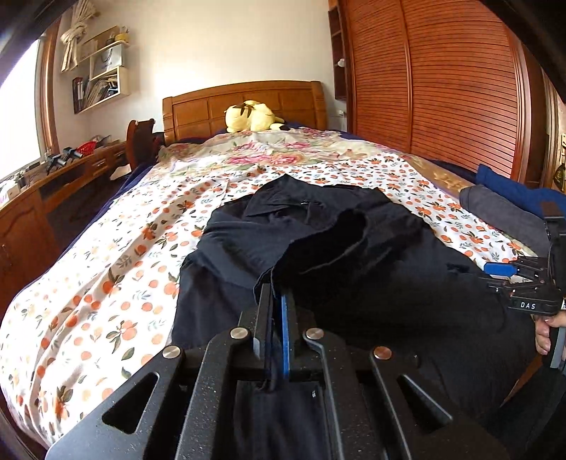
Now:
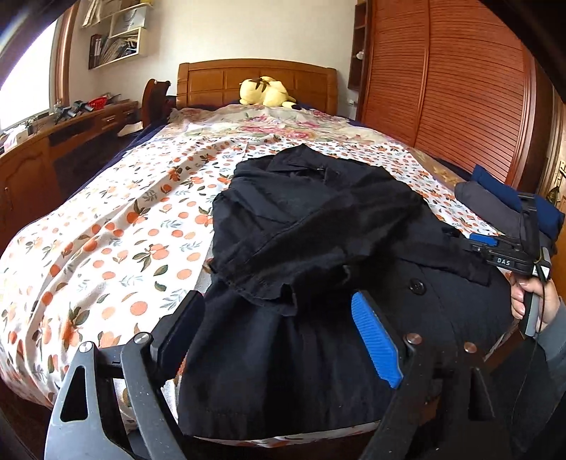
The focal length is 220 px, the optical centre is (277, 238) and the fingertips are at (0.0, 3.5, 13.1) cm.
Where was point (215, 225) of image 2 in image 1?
[178, 299]
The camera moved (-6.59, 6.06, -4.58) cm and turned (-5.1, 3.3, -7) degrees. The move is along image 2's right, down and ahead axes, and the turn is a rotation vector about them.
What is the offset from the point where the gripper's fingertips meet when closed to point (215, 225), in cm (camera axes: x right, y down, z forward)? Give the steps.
In image 1: (178, 299)
Lens distortion: too large to triangulate
Estimated depth ≈ 30.6 cm
Right of the camera ≈ -9.0 cm
Down from the camera ≈ -1.8 cm
From the fingertips = (right, down, depth) - fingertips = (-9.0, -1.8, 30.6) - (0.0, 3.5, 13.1) = (-9.0, -5.3, 17.5) cm
Is that point where the fingertips would close? no
